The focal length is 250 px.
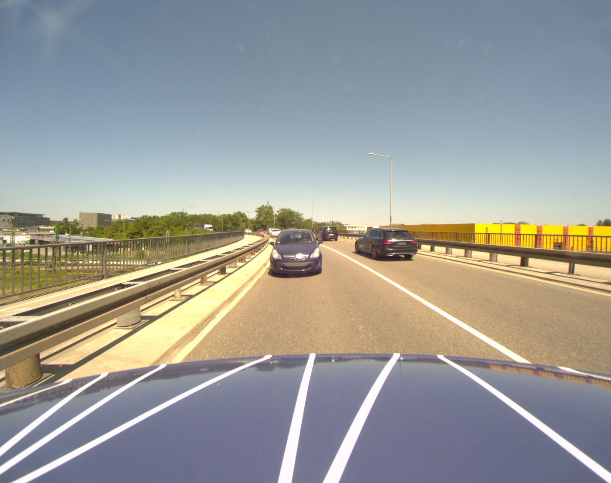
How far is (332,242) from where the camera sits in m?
24.7

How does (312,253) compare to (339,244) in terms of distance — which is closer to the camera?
(312,253)

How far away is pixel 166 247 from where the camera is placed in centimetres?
960

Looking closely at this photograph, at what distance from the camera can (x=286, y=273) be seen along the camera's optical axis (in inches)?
294

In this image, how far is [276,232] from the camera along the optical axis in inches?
1635

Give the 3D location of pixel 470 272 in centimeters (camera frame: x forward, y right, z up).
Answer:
(815, 550, -102)

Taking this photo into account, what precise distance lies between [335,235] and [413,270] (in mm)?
17218

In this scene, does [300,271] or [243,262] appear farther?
[243,262]

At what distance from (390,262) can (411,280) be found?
3.50 meters

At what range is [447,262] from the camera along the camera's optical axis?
34.0ft

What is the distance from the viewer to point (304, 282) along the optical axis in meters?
7.67

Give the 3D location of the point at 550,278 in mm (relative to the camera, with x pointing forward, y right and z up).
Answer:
(6635, 6700, -1002)

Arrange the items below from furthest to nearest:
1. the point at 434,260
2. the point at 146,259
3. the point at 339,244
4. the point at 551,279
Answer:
the point at 339,244, the point at 434,260, the point at 146,259, the point at 551,279

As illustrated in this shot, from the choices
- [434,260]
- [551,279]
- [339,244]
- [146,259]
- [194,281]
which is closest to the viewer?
[194,281]

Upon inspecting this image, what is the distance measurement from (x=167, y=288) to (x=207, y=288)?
255 cm

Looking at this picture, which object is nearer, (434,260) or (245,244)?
(434,260)

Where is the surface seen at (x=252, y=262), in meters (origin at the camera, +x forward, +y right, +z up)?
(11.25, -2.35, -0.93)

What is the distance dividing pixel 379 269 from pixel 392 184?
17770 mm

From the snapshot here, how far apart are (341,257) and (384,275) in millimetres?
4801

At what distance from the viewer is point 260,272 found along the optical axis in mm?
9481

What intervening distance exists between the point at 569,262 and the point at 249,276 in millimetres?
8984

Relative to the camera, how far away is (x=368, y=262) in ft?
36.4

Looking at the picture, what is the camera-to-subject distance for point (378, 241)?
10.6 meters
